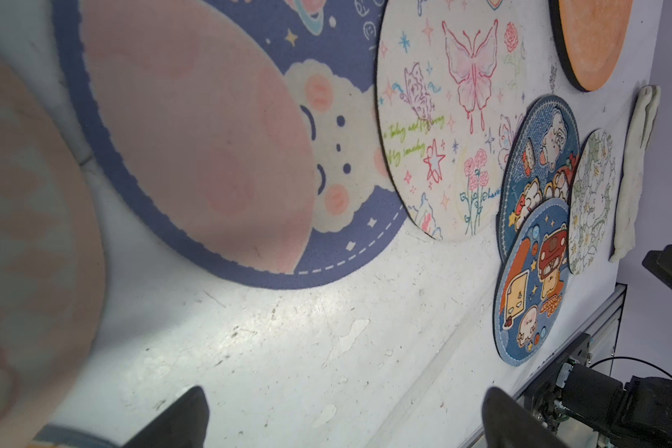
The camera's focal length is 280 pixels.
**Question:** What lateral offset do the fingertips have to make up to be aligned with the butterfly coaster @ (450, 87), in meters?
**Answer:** 0.067 m right

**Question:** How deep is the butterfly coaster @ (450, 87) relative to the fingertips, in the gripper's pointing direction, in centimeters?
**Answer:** roughly 14.9 cm

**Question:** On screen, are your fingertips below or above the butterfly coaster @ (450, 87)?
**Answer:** below

